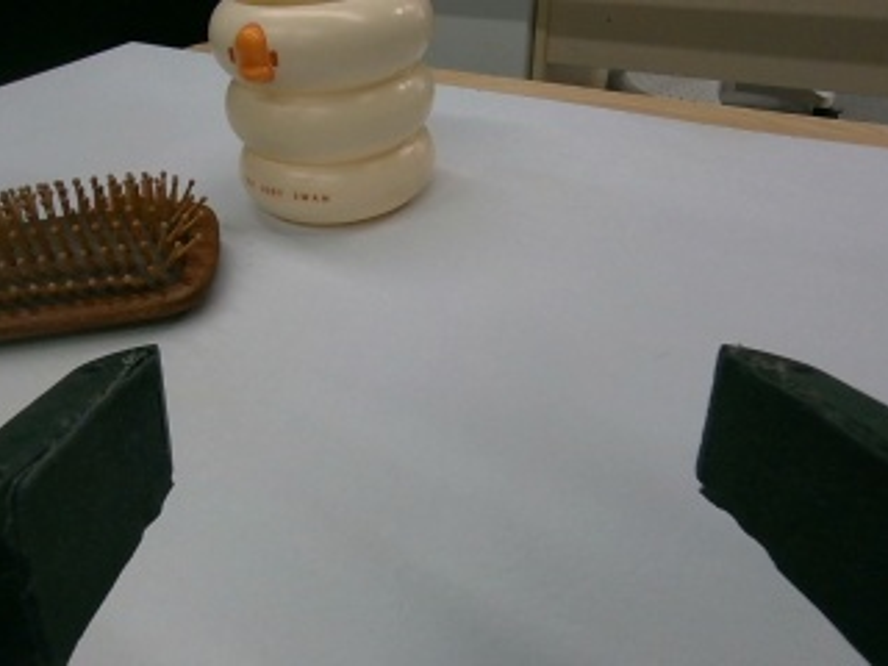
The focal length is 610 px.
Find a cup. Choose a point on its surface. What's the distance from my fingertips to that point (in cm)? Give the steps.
Where the fingertips would meet: at (426, 367), depth ≈ 11.2 cm
Cup: at (328, 104), depth ≈ 26.2 cm
Ahead = object depth − fingertip depth = 26.2 − 11.2 = 15.0 cm
Right of the fingertips ≈ -3.1 cm
Down from the fingertips ≈ -10.6 cm
Straight-line distance = √(ahead² + right² + down²) = √(15.0² + (-3.1)² + (-10.6)²) = 18.6 cm
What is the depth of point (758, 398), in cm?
8.3
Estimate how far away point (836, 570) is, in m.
0.073
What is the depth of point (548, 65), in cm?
142.1
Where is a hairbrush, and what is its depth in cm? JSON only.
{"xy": [54, 256], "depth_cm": 24.9}
